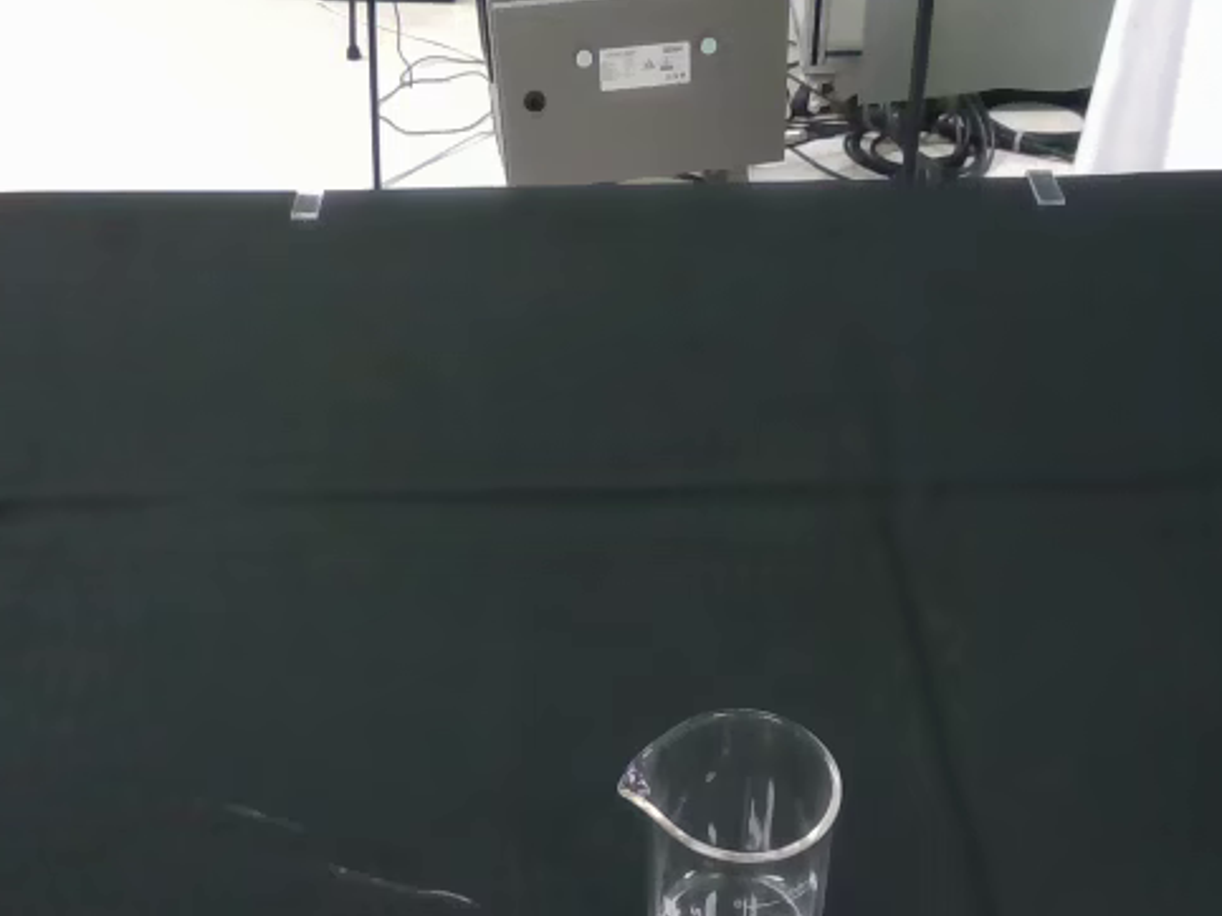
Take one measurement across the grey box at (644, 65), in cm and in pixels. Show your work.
True size ~ 43.4 cm
Edges: (492, 65), (783, 65)
Size in the image = 783 - 492 = 291 px
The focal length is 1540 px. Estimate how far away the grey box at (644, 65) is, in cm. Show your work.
Depth = focal length * true size / size in the image = 1540 * 43.4 / 291 = 229.7 cm
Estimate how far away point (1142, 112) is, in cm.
200.3
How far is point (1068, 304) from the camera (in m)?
0.949
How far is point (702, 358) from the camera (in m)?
0.903
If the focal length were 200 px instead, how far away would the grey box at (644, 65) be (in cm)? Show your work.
Depth = focal length * true size / size in the image = 200 * 43.4 / 291 = 29.8 cm
